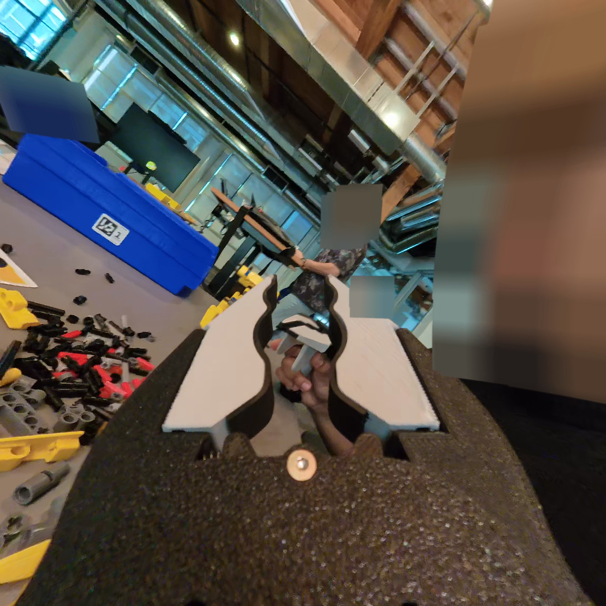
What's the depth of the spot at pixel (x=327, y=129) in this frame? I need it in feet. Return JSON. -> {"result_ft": 12.5}
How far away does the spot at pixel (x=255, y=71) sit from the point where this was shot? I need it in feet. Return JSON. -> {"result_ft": 13.5}
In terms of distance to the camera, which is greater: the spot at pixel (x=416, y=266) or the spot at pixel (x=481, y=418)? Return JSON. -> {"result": "spot at pixel (x=416, y=266)"}
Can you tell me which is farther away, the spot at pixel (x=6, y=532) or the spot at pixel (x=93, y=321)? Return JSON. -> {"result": "spot at pixel (x=93, y=321)"}
